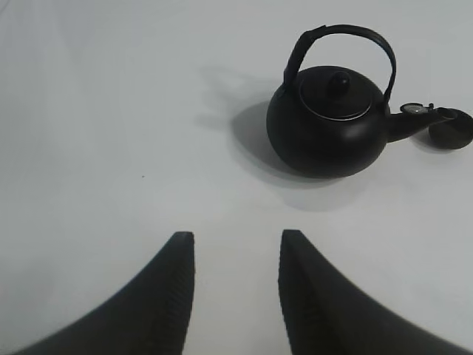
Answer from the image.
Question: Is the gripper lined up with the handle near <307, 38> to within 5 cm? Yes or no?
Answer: No

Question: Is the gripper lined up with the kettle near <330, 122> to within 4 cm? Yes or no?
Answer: No

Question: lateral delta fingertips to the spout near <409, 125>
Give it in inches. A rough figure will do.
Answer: Something like 7 in right.

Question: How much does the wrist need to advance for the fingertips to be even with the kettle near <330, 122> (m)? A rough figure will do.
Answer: Estimated 0.21 m.

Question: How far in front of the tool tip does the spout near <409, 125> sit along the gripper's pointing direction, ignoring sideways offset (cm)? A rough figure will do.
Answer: 23 cm from the fingertips.

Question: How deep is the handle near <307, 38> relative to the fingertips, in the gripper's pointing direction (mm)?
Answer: Still 247 mm.

